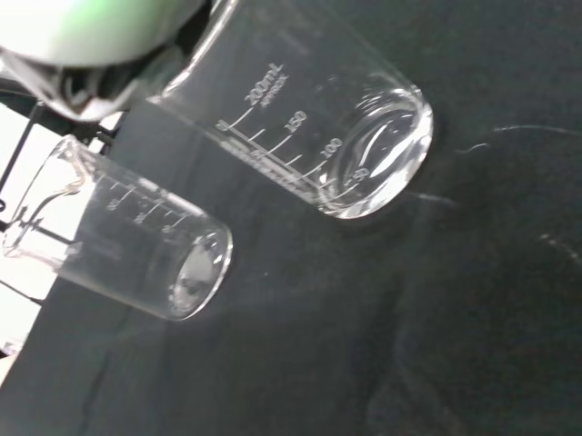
pixel <538, 237> distance from viewpoint	158 millimetres.
pixel <508, 225> distance from viewpoint	168 millimetres.
pixel <281, 343> distance from viewpoint	228 millimetres.
pixel <250, 49> distance from viewpoint	173 millimetres.
pixel <500, 295> distance from viewpoint	159 millimetres.
pixel <391, 189> distance from viewpoint	212 millimetres.
